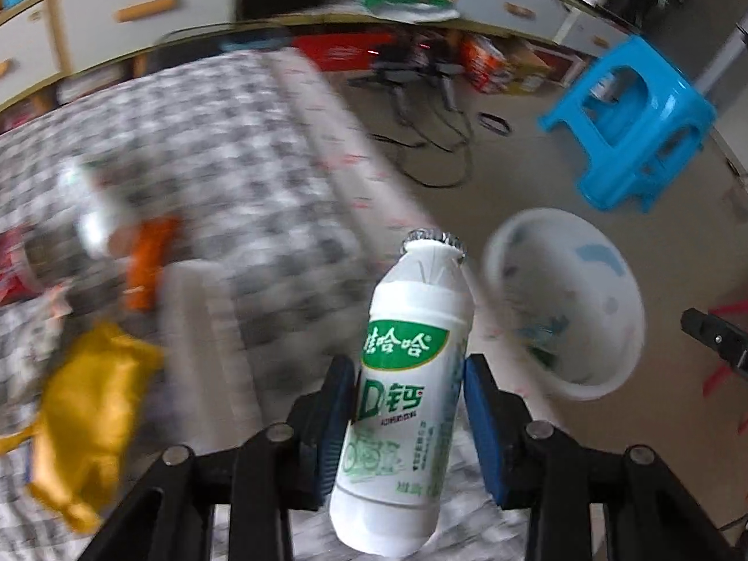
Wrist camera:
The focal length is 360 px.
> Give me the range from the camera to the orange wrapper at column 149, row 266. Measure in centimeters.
Depth: 17.8 cm.
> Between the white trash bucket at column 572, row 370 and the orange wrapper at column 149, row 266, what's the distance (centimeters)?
About 41.1 cm.
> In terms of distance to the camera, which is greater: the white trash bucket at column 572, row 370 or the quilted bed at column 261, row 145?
The white trash bucket lies farther out.
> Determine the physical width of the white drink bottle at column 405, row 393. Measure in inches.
I'd estimate 1.3 in.
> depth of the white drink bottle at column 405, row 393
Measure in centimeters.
Roughly 10.1 cm from the viewpoint.
